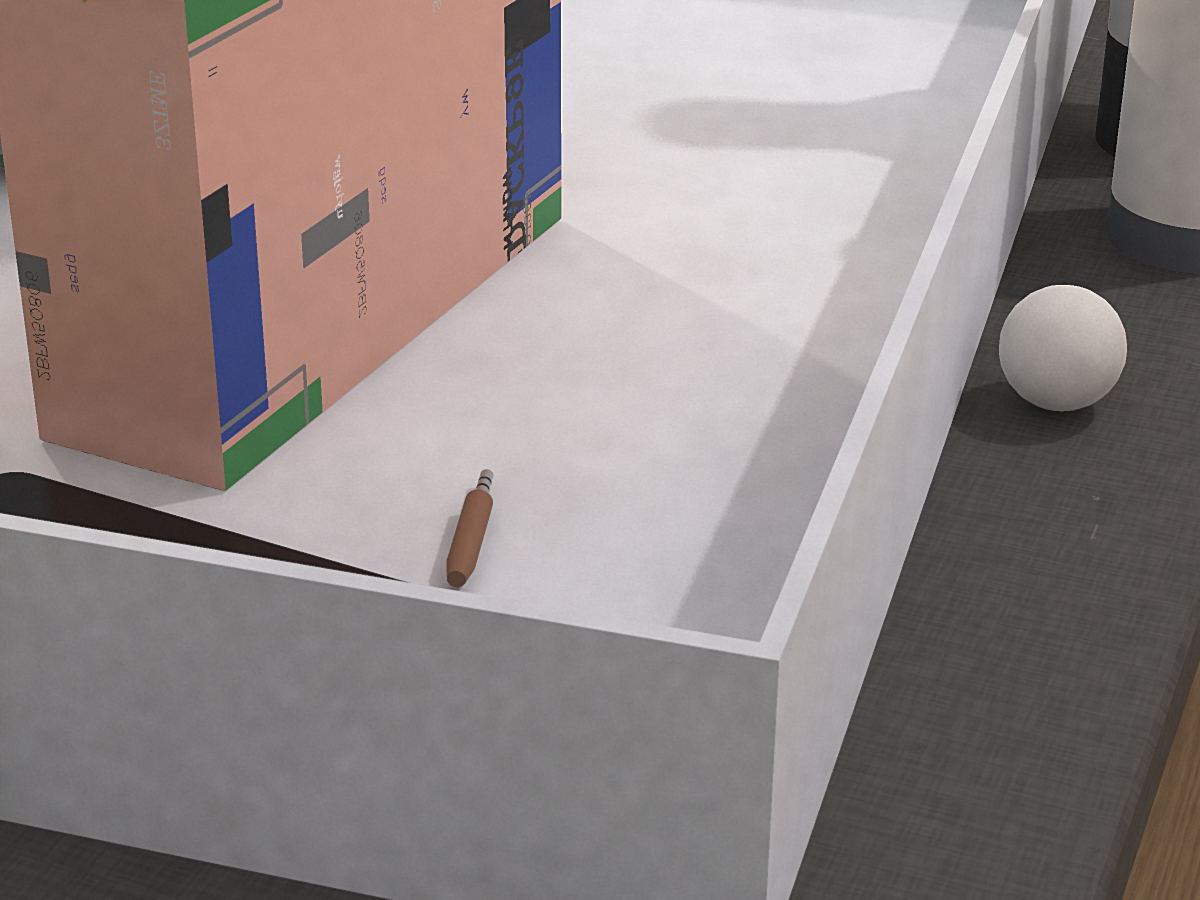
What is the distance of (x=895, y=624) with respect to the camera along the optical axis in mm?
572

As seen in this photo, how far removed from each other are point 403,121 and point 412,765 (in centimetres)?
24.6

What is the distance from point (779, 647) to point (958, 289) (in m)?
0.217

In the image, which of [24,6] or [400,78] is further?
[400,78]

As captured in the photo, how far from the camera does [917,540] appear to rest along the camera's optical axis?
1.986 ft

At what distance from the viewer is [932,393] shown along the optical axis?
603 millimetres

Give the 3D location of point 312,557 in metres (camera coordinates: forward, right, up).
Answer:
(0.576, -0.070, -0.026)

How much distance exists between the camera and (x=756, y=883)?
17.93 inches

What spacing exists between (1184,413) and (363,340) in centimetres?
23.0

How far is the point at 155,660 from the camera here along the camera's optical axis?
472 millimetres

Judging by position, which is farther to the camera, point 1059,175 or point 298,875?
point 1059,175

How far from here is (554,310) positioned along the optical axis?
71.1 centimetres

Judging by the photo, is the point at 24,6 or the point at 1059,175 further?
the point at 1059,175

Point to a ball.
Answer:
[1062,348]

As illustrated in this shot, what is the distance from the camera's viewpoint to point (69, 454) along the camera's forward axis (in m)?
0.635

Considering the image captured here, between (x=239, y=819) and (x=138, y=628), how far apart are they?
0.155 ft

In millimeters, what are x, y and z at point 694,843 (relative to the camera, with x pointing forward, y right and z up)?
(455, 18, -75)

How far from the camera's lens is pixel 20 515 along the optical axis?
1.943ft
